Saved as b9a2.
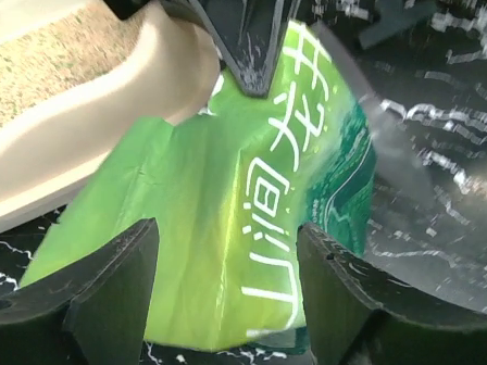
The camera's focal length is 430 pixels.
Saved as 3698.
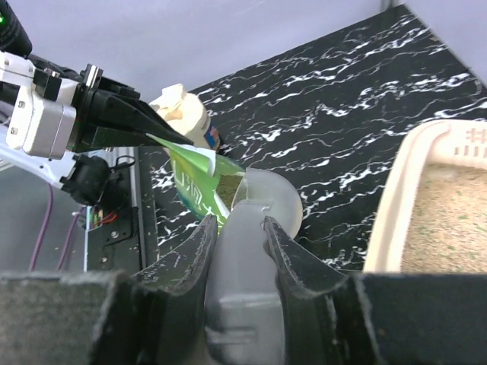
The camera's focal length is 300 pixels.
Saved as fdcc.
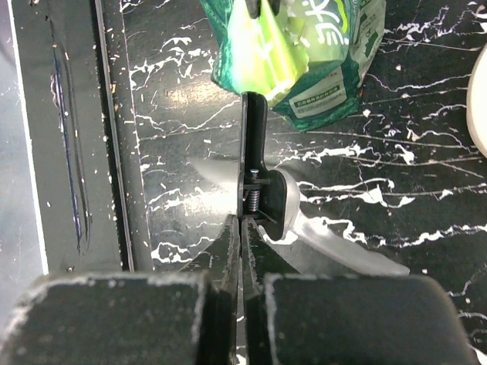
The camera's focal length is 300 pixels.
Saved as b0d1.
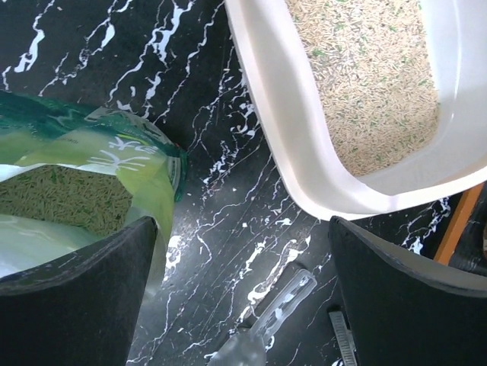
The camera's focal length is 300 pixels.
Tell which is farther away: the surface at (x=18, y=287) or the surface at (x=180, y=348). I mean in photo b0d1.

The surface at (x=180, y=348).

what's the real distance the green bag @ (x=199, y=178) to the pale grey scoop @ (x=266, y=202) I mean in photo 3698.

About 0.203 meters.

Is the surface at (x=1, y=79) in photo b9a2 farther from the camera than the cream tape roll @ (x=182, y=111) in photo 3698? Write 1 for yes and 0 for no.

0

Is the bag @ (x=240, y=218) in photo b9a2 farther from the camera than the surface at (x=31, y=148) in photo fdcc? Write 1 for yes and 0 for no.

0

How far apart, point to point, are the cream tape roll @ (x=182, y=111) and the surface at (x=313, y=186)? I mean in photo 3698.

About 0.294 meters.

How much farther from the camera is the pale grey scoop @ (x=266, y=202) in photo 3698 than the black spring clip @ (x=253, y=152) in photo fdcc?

0.029 meters.

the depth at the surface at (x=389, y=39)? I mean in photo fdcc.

About 0.281 meters.

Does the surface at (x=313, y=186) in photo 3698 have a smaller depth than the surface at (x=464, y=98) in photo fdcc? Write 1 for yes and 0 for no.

0

